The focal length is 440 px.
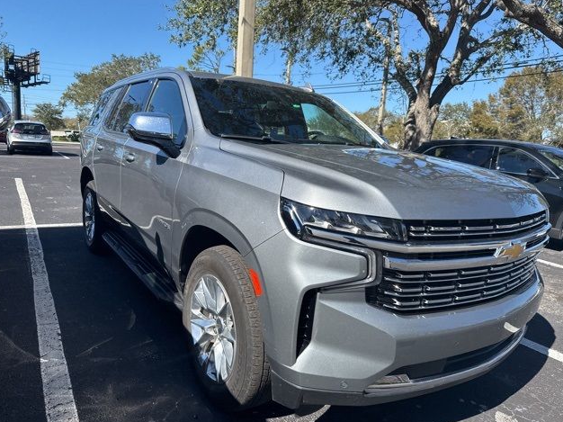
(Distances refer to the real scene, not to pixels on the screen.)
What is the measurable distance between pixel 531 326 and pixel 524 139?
42683 mm

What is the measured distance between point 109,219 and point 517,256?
148 inches

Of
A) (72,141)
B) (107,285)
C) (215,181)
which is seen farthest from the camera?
(72,141)

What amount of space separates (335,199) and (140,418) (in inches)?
64.3

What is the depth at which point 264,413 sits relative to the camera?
248 centimetres

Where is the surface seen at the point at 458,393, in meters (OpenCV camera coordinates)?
(1.15, 1.19, 2.83)

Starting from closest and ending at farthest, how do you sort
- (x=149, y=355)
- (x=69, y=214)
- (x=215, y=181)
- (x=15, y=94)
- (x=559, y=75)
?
(x=215, y=181), (x=149, y=355), (x=69, y=214), (x=15, y=94), (x=559, y=75)

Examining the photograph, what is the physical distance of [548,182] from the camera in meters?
7.24

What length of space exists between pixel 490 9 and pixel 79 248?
12.8 m

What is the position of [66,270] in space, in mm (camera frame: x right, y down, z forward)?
(-2259, 622, 4574)

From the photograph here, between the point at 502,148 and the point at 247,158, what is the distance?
6.98 m

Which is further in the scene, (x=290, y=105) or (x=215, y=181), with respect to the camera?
(x=290, y=105)

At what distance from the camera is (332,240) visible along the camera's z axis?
1.85m

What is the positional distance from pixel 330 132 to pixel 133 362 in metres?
2.25

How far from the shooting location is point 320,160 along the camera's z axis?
2.37 m

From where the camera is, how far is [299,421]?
2450 millimetres

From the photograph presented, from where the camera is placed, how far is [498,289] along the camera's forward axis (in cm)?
226

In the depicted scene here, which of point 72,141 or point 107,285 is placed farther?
point 72,141

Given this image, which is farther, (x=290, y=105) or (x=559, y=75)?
(x=559, y=75)

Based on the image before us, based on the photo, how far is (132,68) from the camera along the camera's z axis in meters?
53.4

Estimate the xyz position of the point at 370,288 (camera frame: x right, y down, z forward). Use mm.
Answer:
(380, 328, 1852)

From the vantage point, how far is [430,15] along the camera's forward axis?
1197 centimetres

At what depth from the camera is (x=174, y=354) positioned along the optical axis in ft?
10.1
